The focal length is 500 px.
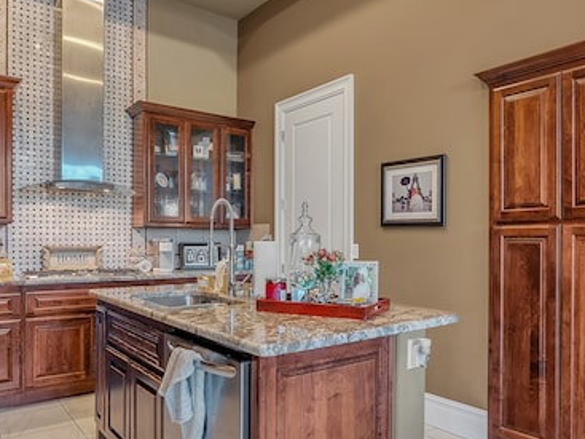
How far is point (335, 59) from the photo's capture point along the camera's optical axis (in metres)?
4.30

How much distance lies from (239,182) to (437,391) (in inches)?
113

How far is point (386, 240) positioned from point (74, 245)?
2.77 metres

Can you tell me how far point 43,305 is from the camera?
12.1ft

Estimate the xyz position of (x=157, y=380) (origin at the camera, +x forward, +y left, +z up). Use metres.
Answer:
(2.10, 0.58, -0.70)

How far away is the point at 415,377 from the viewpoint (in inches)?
78.6

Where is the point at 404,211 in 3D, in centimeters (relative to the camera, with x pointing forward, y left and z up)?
(359, -81, 5)

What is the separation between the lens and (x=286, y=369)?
161 cm

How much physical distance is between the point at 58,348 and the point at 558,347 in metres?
3.44

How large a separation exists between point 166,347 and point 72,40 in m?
3.36

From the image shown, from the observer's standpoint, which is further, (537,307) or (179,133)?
(179,133)

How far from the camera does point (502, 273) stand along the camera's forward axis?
2.95m

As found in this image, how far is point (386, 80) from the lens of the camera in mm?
3805

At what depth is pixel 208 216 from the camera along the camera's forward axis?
4.92 m

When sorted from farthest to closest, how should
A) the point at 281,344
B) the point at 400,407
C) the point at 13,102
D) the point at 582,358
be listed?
1. the point at 13,102
2. the point at 582,358
3. the point at 400,407
4. the point at 281,344

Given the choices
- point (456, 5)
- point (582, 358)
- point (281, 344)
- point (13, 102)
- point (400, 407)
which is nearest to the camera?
point (281, 344)

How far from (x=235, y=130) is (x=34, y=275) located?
2300 millimetres

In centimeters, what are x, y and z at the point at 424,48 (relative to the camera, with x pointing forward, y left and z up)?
(354, -93, 118)

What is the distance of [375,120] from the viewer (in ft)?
12.7

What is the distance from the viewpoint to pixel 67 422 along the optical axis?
3.32 meters

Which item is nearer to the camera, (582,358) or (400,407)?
(400,407)

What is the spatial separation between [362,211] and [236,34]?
9.31ft
